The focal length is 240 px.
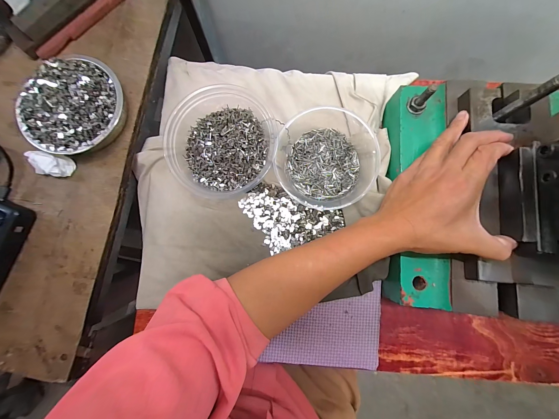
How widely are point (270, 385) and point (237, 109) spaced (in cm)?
37.1

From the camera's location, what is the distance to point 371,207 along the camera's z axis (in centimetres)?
28.7

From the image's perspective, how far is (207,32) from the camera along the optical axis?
44.3 cm

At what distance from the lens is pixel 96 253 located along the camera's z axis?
28.1 centimetres

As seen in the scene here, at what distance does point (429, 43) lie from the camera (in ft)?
1.460

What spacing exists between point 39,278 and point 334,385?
43.2cm

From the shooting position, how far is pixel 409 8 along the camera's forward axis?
39.4 cm

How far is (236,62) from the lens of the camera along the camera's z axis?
22.32 inches

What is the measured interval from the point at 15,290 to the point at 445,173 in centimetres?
48.6

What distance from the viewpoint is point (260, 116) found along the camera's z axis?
0.999ft

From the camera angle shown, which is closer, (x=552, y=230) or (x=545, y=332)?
(x=552, y=230)

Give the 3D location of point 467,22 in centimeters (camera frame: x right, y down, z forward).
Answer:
(31.3, -31.3, 39.9)

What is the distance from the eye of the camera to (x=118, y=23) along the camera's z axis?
1.051ft

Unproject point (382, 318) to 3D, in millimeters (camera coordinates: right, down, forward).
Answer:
(131, 138, 303)

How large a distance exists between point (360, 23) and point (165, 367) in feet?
1.888

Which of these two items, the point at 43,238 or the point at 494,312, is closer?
the point at 494,312

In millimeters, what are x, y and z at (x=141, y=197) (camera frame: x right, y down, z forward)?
(-197, -17, 341)

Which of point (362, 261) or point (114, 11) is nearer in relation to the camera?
point (362, 261)

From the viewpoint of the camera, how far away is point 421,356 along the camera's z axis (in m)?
0.298

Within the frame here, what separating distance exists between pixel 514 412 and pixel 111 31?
1.601m

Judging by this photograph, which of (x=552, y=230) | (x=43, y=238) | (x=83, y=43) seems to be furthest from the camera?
(x=83, y=43)

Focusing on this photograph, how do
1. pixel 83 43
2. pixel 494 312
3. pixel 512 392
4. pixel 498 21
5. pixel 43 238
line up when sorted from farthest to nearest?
pixel 512 392
pixel 498 21
pixel 83 43
pixel 43 238
pixel 494 312

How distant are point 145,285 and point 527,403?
1.404 m
